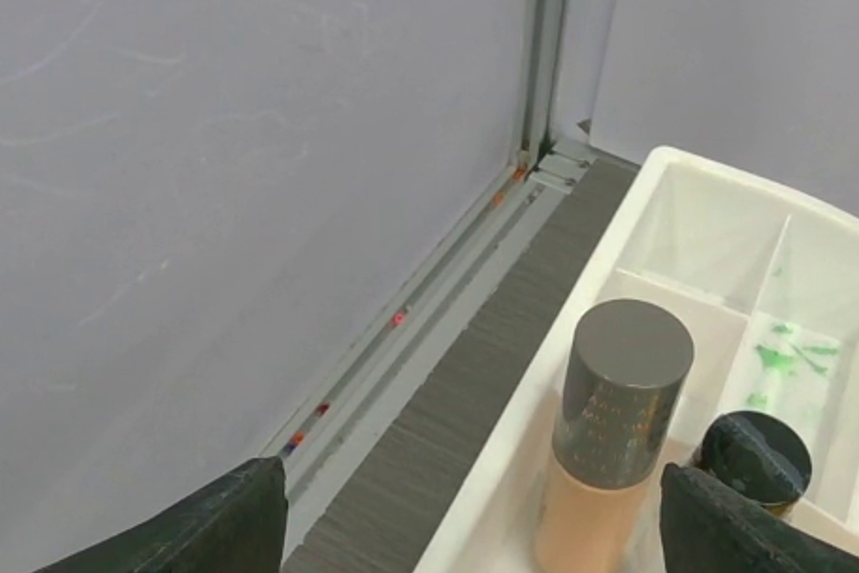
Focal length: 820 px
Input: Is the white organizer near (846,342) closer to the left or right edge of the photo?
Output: right
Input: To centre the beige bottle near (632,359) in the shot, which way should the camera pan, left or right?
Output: right
